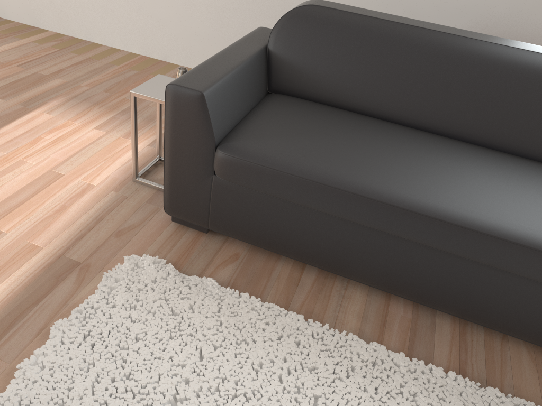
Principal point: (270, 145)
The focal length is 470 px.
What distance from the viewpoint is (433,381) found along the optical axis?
145cm

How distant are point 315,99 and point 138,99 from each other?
4.44 feet

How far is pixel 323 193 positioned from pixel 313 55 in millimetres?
742

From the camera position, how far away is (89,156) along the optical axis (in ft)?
7.65

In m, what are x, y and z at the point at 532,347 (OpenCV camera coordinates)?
(0.93, 0.72, 1.66)

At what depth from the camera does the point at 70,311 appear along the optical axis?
1.55 meters

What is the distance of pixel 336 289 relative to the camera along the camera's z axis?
1.78m

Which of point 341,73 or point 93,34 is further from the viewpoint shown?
point 93,34

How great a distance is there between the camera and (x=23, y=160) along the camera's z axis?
223cm

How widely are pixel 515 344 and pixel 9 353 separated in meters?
1.68

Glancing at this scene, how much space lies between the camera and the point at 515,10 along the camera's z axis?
8.53 ft

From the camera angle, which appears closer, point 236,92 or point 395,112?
point 236,92

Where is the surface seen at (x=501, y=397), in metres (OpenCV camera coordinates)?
(0.71, 0.78, 1.44)

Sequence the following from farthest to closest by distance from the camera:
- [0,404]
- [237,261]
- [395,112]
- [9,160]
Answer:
1. [9,160]
2. [395,112]
3. [237,261]
4. [0,404]

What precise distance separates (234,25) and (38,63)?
4.53 feet

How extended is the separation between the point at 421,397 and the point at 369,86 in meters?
1.18

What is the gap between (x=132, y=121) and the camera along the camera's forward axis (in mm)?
2034

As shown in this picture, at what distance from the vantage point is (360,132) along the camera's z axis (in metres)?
1.88

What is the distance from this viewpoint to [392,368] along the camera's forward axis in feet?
4.85

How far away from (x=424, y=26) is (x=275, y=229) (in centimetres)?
109

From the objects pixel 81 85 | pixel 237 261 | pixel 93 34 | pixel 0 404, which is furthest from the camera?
pixel 93 34

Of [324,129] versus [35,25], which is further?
[35,25]

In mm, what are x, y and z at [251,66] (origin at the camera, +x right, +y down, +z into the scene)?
(-84, -336, 1978)
